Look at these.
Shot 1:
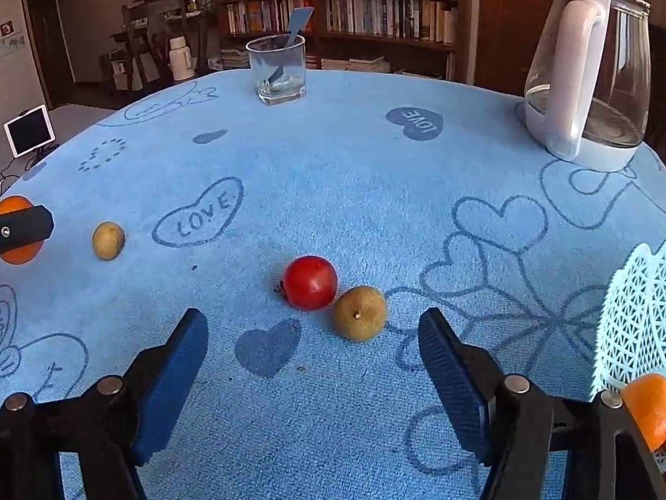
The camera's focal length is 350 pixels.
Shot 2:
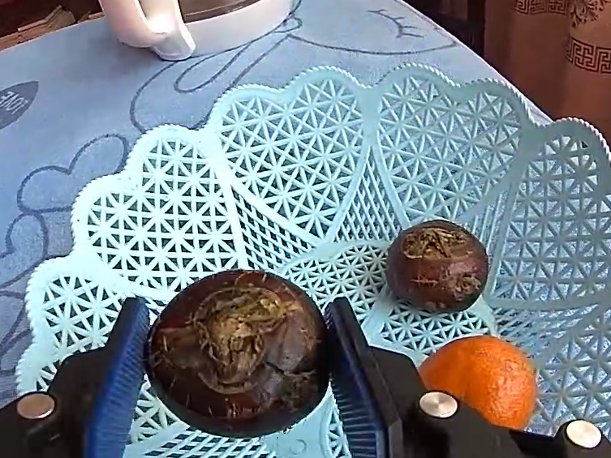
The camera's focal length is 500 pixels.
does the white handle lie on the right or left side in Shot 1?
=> right
